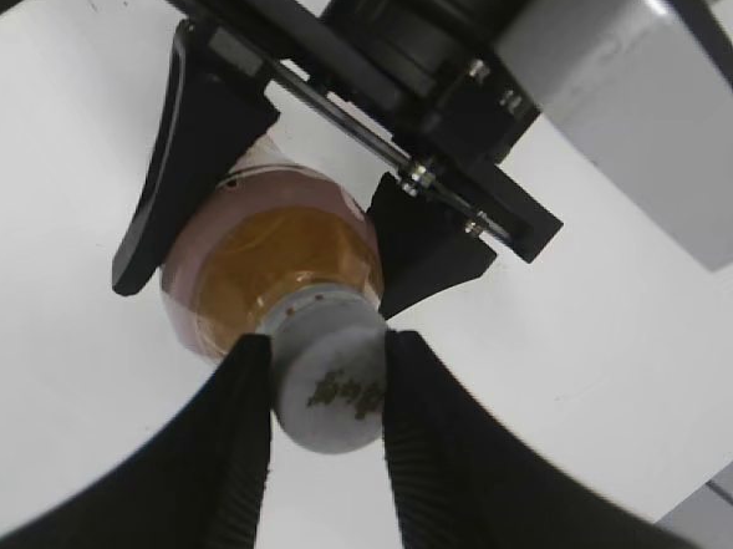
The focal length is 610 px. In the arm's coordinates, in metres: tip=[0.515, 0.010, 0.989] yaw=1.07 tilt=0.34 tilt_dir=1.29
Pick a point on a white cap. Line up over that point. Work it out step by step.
White cap: at (332, 389)
Spot straight below the gripper: (331, 377)
Gap right in the image ≈ -0.001 m
Gap up in the image ≈ 0.000 m
Image right, in the arm's axes = (cos(yaw), sin(yaw)) = (cos(1.07), sin(1.07)) = (0.480, 0.877)
Image up, in the arm's axes = (-sin(yaw), cos(yaw)) = (-0.877, 0.480)
Move = gap right × image right + gap up × image up = -0.001 × (0.480, 0.877) + 0.000 × (-0.877, 0.480) = (0.000, -0.001) m
Goal = tip + move = (0.515, 0.010) + (0.000, -0.001) = (0.515, 0.009) m
Length of the move = √(0.000² + (-0.001)²) = 0.001 m
Lined up to begin with (within 0.02 m)? 0.001 < 0.02, so yes
